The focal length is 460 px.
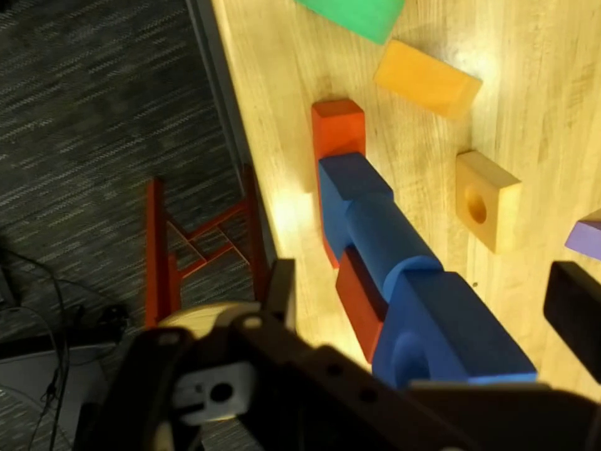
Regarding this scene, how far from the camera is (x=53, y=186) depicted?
136.4cm

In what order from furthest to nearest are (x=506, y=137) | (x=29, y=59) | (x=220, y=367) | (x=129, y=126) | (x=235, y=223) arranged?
1. (x=235, y=223)
2. (x=129, y=126)
3. (x=29, y=59)
4. (x=506, y=137)
5. (x=220, y=367)

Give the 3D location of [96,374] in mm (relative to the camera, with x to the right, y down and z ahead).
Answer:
(-673, 497, 1589)

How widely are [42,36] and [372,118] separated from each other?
3.597ft

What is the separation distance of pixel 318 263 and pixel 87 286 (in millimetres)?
1281

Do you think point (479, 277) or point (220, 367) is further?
point (479, 277)

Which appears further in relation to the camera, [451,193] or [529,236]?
[529,236]

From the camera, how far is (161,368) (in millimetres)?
98

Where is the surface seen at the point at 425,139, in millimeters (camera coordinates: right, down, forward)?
(119, -82, 430)

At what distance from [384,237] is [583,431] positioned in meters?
0.194

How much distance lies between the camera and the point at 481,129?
43.7 cm

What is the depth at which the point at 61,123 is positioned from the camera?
128.5 centimetres

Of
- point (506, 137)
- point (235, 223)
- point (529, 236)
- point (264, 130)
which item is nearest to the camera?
point (264, 130)

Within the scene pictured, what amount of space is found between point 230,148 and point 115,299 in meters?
0.648

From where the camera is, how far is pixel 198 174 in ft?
4.714

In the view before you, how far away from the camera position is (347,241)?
1.071ft

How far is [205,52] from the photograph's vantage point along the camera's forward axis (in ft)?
4.184

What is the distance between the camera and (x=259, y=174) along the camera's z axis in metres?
0.415

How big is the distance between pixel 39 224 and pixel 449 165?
1.320m

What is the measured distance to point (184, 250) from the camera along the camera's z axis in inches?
60.39

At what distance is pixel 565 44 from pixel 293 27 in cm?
25.9

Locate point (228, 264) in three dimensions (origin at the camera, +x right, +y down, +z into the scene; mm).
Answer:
(-247, 136, 1616)
